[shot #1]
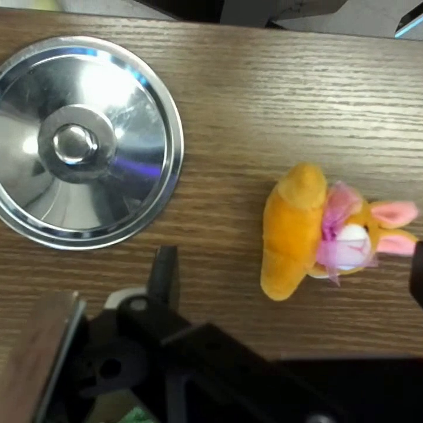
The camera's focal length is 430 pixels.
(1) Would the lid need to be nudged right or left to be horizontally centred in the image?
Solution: Right
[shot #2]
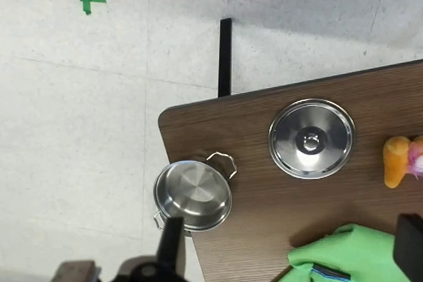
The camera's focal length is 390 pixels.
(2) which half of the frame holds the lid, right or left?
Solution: Right
